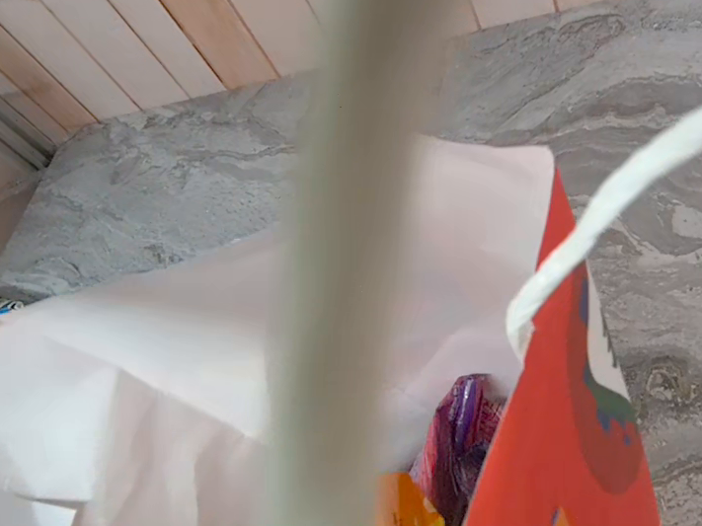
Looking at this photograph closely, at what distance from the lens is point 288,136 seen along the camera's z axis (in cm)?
63.0

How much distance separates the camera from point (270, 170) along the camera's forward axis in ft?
2.019

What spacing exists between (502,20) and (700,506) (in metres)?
0.408

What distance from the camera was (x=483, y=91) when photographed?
1.743 feet

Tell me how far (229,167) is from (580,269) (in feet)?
1.801

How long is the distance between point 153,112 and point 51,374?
0.634 m

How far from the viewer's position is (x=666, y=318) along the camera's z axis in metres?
0.354

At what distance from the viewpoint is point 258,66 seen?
0.686m

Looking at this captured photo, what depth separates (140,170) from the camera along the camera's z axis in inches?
28.35

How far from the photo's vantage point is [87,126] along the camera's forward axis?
82.9cm

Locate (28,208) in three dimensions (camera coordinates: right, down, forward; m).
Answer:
(-0.336, -0.053, 0.795)

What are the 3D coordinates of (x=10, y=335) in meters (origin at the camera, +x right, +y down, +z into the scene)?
(-0.083, 0.018, 0.186)

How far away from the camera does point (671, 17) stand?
0.470 meters

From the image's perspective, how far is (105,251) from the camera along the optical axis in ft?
2.223

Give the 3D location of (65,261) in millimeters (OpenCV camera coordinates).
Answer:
(-264, 0, 700)

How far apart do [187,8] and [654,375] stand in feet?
1.711
